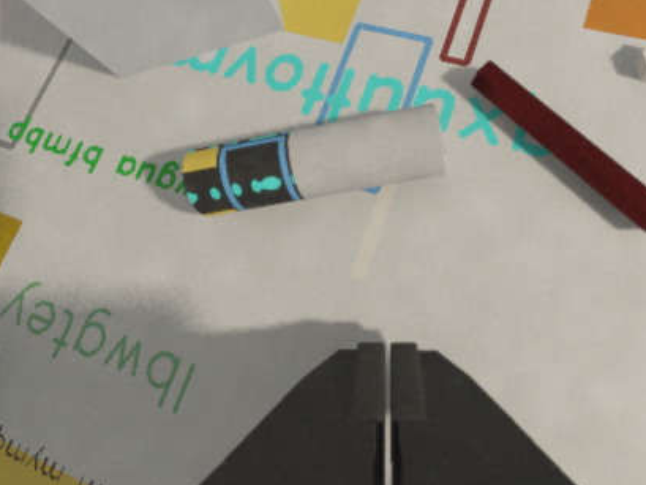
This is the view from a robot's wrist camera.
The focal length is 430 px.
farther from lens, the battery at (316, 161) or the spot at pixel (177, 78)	spot at pixel (177, 78)
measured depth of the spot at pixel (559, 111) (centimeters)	10.8
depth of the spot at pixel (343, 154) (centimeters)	10.2
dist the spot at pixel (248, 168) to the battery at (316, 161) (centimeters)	1.7
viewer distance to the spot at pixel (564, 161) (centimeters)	10.0
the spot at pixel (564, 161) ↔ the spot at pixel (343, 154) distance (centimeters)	5.6
